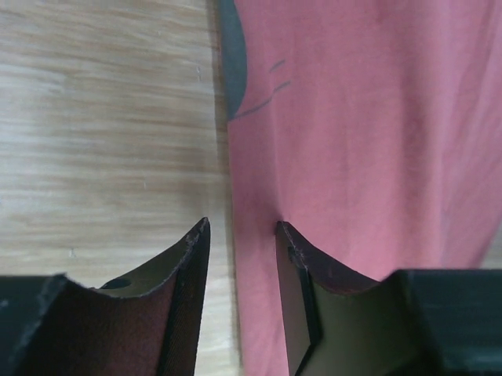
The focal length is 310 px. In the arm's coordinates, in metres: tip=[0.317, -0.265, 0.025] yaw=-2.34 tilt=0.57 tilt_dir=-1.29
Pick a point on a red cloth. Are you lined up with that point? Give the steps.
Red cloth: at (365, 129)
Spot straight below the gripper: (239, 219)
Offset right in the picture ≈ 0.068 m
Offset up in the picture ≈ 0.042 m
Picture right, in the arm's axes = (cos(yaw), sin(yaw)) = (cos(-2.34), sin(-2.34)) = (-0.696, -0.718)
Picture up, in the arm's axes = (-sin(yaw), cos(yaw)) = (0.718, -0.696)
Move = offset right × picture right + offset up × picture up = 0.068 × (-0.696, -0.718) + 0.042 × (0.718, -0.696) = (-0.017, -0.078) m
New position = tip + move = (0.317, -0.265) + (-0.017, -0.078) = (0.300, -0.343) m
Distance to move = √((-0.017)² + (-0.078)²) = 0.080 m
Lined up (within 0.02 m)? 0.080 ≥ 0.02, so no
